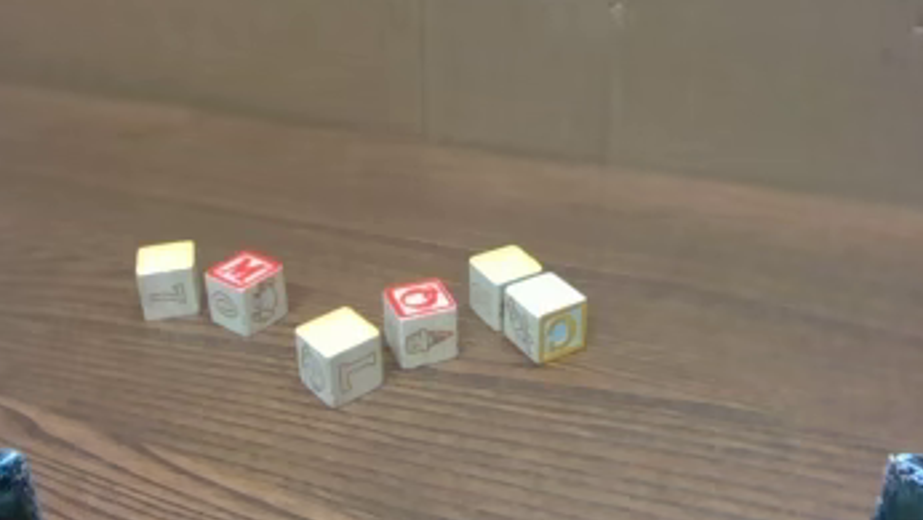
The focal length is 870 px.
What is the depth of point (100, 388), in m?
0.42
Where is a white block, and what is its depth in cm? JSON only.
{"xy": [337, 337], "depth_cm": 40.2}
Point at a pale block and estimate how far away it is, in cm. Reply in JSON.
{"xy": [249, 278], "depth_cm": 45.1}
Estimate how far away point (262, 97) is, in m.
0.77
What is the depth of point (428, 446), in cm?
37.6
